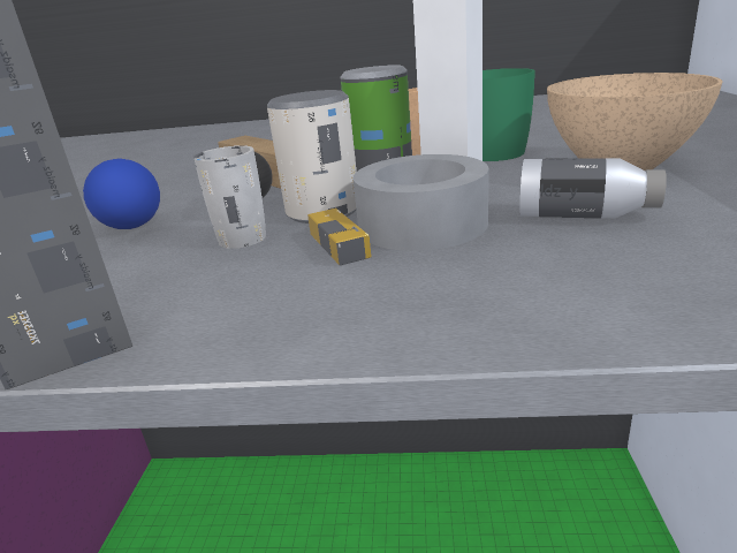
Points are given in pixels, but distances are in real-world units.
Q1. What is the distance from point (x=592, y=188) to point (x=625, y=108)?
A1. 0.109 meters

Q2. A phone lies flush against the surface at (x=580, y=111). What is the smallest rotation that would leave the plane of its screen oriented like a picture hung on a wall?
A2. 12°

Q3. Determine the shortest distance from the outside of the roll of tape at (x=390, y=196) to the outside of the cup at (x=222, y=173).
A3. 0.082 meters

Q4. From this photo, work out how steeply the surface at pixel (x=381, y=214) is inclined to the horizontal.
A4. 90°

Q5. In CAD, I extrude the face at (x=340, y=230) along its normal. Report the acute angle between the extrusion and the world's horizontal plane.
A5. 90°

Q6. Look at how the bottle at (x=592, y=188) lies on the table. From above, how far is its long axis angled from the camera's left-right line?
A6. 19°

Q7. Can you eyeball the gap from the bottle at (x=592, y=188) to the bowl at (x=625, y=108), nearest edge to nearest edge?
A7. 0.061 meters

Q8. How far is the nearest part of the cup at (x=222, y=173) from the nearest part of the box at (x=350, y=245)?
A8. 0.040 meters

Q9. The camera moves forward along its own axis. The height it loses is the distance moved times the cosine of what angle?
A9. 64°

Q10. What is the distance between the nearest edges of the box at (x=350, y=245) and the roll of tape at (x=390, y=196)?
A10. 0.009 meters

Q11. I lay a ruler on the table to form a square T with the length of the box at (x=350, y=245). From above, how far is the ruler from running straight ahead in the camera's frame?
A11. 68°

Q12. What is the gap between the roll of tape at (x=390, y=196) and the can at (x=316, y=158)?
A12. 0.017 meters

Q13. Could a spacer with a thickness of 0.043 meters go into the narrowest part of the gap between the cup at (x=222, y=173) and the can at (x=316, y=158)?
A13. No

